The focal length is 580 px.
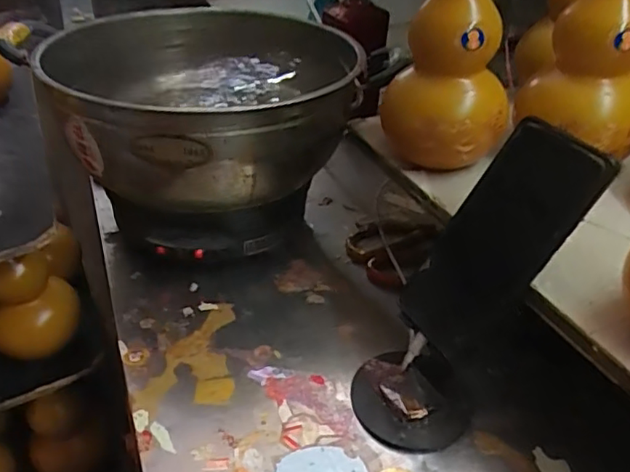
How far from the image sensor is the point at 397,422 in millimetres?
440

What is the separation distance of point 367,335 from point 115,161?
10.50 inches

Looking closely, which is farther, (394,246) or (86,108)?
(394,246)

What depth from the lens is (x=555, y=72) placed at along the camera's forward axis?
47.8 cm

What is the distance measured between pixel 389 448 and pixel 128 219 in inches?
12.71

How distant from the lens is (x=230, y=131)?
454 mm

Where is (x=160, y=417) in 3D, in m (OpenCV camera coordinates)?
(-0.118, 0.139, 0.439)

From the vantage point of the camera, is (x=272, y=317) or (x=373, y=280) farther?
(x=373, y=280)

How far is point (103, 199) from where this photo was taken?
0.684m

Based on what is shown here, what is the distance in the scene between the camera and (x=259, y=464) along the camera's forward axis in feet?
1.355

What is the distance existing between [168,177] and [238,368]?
0.174 meters

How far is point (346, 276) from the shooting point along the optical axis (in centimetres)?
59.1

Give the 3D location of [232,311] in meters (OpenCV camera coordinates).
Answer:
(-0.077, 0.071, 0.536)

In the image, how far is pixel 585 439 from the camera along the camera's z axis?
0.432 meters

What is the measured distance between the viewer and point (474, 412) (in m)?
0.446

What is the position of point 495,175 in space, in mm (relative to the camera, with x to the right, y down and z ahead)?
(125, -42, 411)

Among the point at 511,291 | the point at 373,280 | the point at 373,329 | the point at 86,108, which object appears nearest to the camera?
the point at 511,291

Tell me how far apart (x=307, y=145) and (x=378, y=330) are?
177 millimetres

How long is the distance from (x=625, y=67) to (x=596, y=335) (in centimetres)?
22.6

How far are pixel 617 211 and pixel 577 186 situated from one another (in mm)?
118

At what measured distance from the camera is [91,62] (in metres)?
0.588

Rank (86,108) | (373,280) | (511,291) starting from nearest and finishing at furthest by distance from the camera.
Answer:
(511,291), (86,108), (373,280)

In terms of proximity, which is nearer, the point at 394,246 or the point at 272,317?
the point at 272,317
